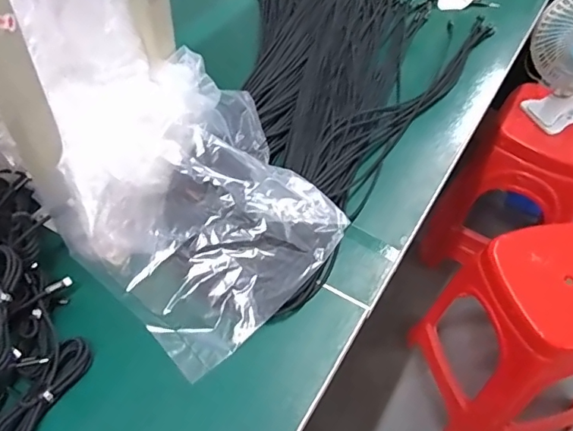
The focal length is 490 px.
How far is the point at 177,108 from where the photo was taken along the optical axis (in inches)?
20.91

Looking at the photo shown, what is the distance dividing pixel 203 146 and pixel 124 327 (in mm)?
204

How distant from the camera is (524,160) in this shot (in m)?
1.17

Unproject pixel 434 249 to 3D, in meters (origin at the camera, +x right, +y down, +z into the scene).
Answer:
(0.403, 0.093, 1.330)

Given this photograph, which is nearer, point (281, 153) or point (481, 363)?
point (281, 153)

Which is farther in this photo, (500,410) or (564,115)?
(564,115)

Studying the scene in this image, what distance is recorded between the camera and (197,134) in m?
0.52

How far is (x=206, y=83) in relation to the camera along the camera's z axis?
0.59 m

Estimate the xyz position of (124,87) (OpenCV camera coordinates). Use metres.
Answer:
(-0.165, -0.130, 0.513)

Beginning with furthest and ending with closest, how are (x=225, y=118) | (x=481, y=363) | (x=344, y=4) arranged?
(x=481, y=363) → (x=344, y=4) → (x=225, y=118)

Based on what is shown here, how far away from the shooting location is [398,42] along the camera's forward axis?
2.849ft

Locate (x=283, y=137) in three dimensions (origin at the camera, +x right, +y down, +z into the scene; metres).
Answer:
(-0.004, -0.105, 0.678)

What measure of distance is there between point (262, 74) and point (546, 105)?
782mm

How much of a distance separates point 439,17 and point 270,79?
0.43 m

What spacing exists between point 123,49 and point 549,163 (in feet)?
3.26

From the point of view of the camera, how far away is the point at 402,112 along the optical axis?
73.5cm

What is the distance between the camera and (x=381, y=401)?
1.24 meters

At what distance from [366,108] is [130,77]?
347 millimetres

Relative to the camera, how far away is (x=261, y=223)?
20.34 inches

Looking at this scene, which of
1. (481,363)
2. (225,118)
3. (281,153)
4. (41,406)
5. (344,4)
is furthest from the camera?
(481,363)

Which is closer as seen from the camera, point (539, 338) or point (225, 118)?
point (225, 118)

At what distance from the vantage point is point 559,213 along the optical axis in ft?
3.82

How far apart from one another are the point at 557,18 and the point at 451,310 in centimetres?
77.5
